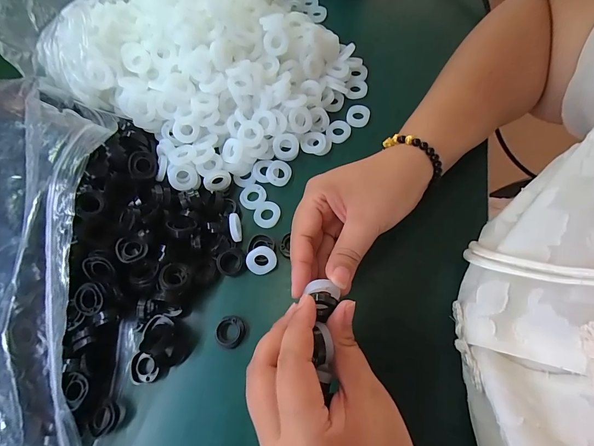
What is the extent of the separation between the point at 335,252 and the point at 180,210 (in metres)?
0.158

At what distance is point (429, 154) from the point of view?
0.230 m

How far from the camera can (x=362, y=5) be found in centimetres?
43.8

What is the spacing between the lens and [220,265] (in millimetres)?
282

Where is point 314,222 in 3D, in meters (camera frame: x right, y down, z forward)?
(0.013, -0.001, 0.222)

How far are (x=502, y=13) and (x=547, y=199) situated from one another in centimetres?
19.6

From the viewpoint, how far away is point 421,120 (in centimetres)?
27.2

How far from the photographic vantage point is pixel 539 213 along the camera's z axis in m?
0.212

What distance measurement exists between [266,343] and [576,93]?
313 millimetres

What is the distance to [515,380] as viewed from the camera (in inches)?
7.91

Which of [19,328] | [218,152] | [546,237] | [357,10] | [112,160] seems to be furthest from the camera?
[357,10]

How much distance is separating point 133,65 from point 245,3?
136 mm

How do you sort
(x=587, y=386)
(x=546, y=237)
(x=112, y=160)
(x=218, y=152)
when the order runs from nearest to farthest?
1. (x=587, y=386)
2. (x=546, y=237)
3. (x=112, y=160)
4. (x=218, y=152)

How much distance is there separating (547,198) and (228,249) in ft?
0.822

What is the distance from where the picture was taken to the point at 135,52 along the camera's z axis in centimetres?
31.9

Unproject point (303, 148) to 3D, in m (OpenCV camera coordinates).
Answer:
(0.007, -0.079, 0.325)

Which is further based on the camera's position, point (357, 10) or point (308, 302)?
point (357, 10)

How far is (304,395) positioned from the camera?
0.151 meters

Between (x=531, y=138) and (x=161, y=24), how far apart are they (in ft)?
1.850

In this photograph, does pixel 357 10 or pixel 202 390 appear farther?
pixel 357 10

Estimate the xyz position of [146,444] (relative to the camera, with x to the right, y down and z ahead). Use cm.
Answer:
(-11.9, 17.4, 24.0)

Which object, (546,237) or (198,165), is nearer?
(546,237)

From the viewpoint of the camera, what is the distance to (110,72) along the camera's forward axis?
0.302m
